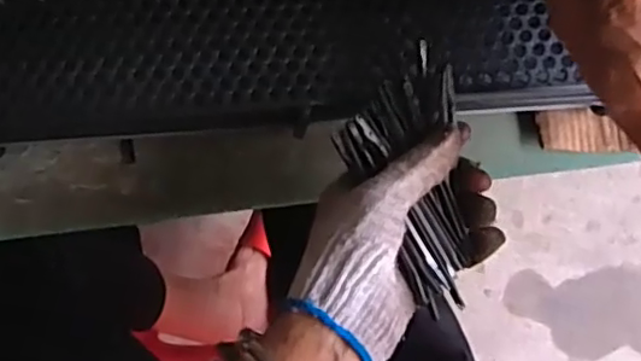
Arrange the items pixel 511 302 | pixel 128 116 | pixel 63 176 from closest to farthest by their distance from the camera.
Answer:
pixel 128 116 → pixel 63 176 → pixel 511 302

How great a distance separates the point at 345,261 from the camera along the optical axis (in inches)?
13.59

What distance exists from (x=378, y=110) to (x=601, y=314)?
863 mm

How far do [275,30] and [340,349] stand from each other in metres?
0.197

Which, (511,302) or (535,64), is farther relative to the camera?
(511,302)

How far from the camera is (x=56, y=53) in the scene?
414 mm

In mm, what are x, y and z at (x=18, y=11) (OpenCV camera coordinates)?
(-190, -106, 414)

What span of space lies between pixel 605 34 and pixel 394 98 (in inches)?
4.62

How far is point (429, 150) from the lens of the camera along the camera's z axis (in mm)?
374

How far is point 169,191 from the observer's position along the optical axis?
49.9 cm

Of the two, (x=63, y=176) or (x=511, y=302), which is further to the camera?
(x=511, y=302)

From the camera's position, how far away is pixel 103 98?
412 mm

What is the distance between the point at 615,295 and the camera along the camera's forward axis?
3.650ft

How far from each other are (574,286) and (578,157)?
2.203ft

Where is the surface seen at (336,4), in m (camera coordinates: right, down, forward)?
(0.010, -0.110, 0.420)

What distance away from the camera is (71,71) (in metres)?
0.415

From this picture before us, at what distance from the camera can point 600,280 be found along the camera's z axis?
111.8cm

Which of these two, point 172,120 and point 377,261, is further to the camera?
point 172,120

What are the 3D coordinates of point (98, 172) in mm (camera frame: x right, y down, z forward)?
(-161, -7, 491)

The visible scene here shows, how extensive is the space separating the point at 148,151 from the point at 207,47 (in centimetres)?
11.0

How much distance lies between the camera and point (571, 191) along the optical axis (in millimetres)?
1127

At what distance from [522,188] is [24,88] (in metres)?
0.882

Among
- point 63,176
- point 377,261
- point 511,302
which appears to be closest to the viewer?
point 377,261
